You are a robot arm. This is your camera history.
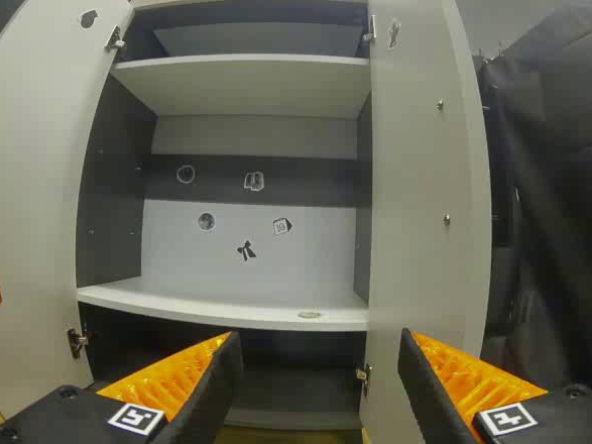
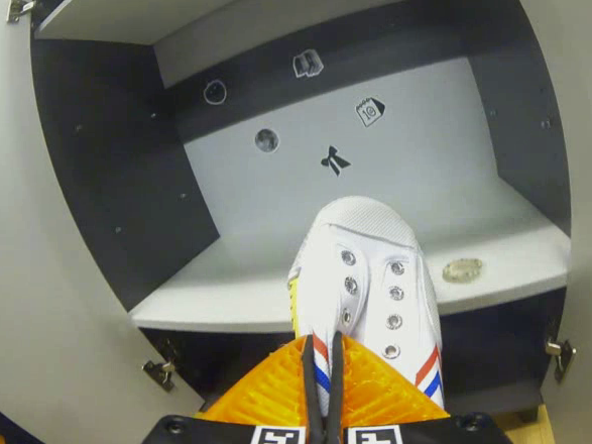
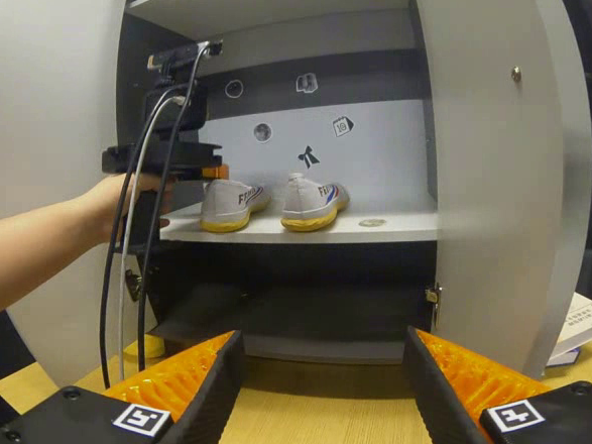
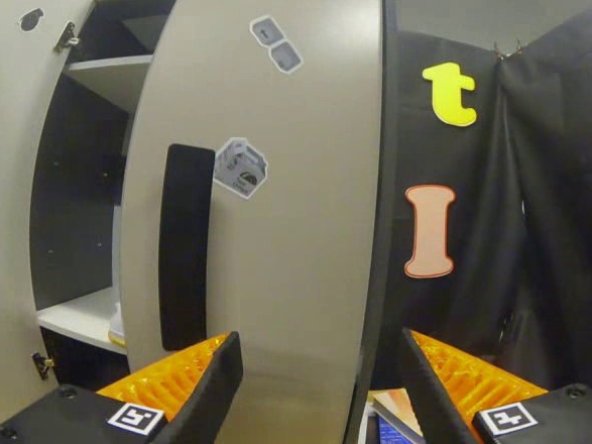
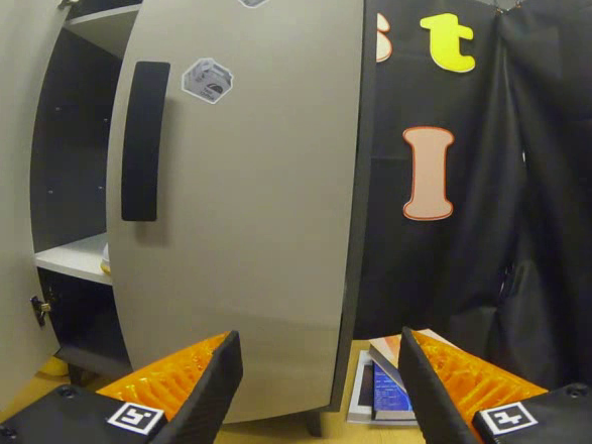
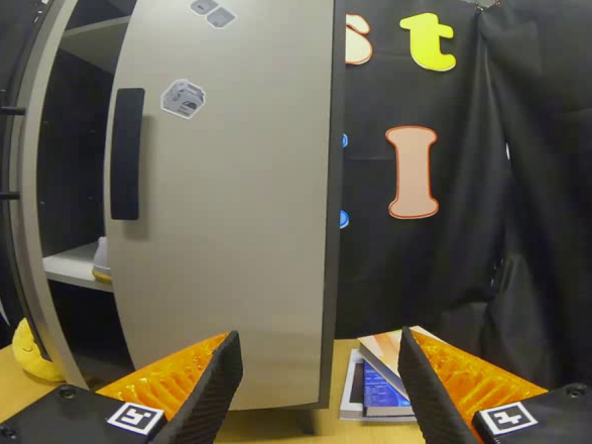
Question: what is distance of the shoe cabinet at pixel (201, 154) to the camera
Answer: 30.7 cm

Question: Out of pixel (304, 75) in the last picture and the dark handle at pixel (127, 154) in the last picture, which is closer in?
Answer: the dark handle at pixel (127, 154) in the last picture

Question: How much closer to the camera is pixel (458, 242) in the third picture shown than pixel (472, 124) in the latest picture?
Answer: 59.3 cm

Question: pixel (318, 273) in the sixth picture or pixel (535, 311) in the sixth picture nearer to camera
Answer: pixel (318, 273) in the sixth picture

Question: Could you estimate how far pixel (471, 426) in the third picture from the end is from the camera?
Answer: 6.6 cm

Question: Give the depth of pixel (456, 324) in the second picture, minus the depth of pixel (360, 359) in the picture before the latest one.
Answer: -27.6 cm

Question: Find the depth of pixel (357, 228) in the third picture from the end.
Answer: 31.6 cm

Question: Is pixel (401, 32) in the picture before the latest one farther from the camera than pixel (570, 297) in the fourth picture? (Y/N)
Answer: Y

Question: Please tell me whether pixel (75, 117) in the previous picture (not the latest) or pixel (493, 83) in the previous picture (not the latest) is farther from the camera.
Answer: pixel (493, 83) in the previous picture (not the latest)

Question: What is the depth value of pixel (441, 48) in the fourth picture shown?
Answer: 92.1 cm

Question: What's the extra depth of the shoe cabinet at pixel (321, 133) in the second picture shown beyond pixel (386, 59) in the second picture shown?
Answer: 7.4 cm

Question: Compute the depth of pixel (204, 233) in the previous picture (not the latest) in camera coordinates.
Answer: 30.1 cm

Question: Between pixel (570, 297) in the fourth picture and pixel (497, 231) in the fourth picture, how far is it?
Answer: 34.6 cm

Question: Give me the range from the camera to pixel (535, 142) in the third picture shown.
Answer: 11.1 cm

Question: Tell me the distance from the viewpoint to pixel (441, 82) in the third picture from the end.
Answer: 91.1 cm

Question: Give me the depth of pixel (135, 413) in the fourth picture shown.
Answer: 6.9 cm

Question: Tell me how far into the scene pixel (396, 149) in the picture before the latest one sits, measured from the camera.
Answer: 87.5 cm

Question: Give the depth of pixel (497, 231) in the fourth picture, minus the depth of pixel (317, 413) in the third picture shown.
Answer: 42.2 cm

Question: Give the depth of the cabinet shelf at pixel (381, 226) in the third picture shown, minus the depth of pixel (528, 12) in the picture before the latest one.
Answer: -22.5 cm

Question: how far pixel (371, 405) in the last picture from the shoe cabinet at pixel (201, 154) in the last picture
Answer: 56.2 cm

